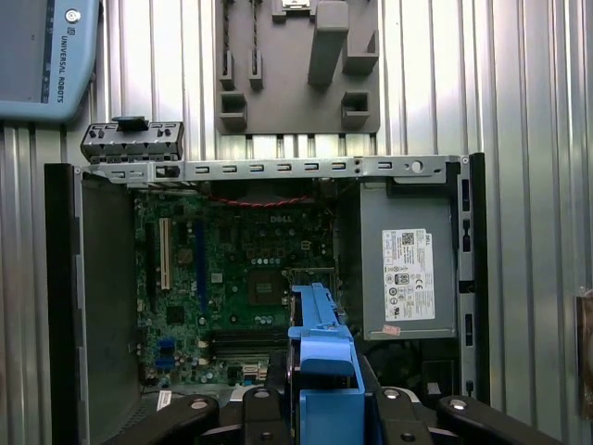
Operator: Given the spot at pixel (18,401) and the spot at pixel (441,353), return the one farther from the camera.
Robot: The spot at pixel (18,401).
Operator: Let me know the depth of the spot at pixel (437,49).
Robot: 18.7 inches.
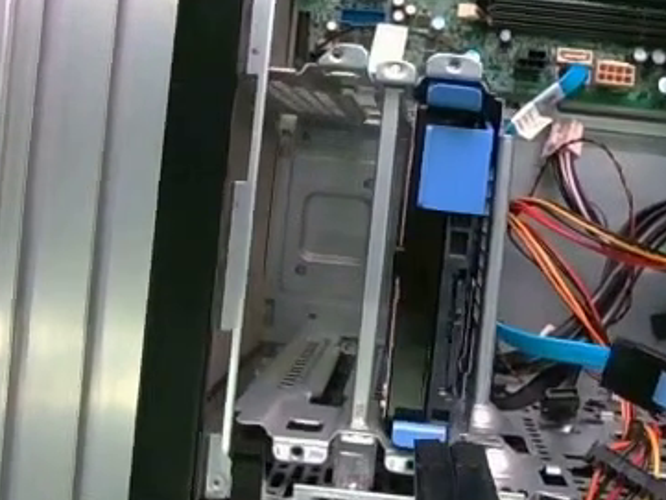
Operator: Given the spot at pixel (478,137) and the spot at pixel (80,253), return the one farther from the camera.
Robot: The spot at pixel (80,253).
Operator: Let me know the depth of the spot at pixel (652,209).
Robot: 12.7 inches.
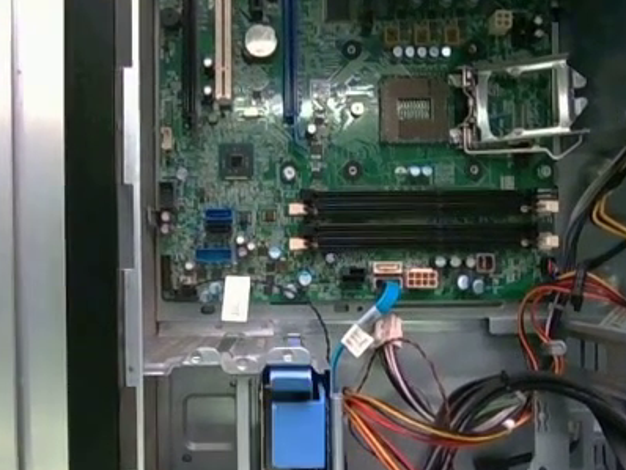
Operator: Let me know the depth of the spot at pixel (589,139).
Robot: 14.7 inches.
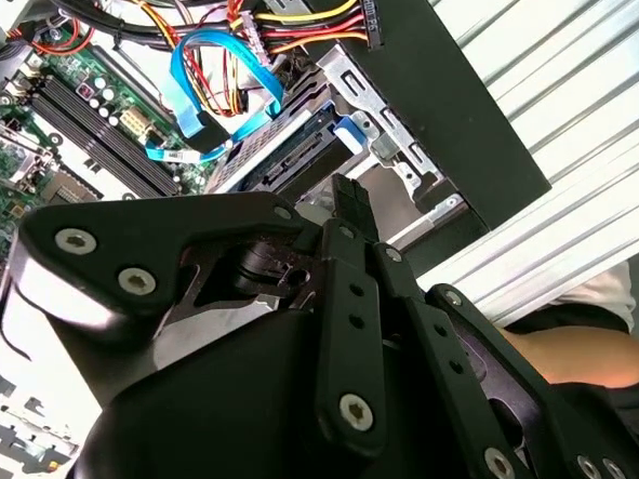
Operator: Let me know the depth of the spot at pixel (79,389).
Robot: 2.6 inches.
